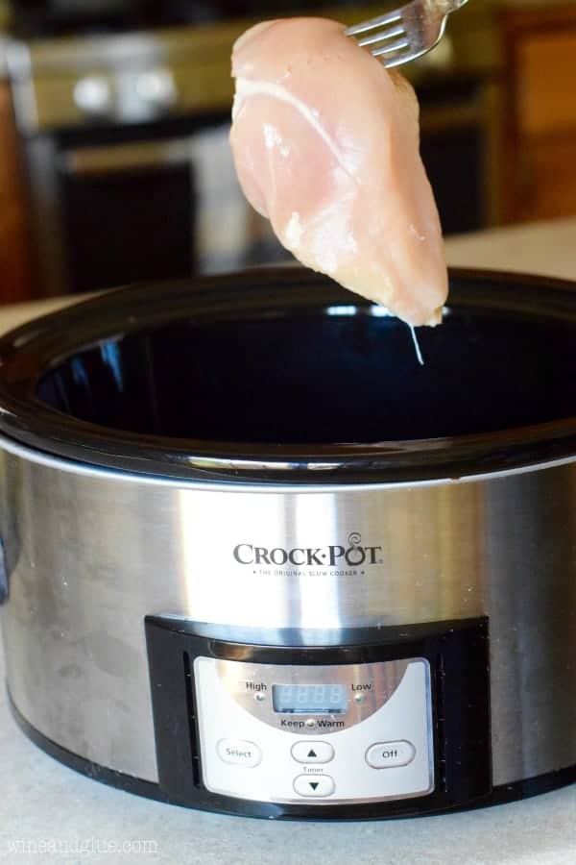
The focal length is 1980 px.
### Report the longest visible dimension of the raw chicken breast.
17.4 cm.

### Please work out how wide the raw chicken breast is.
9.2 cm.

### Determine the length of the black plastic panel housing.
16.8 cm.

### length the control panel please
11.7 cm.

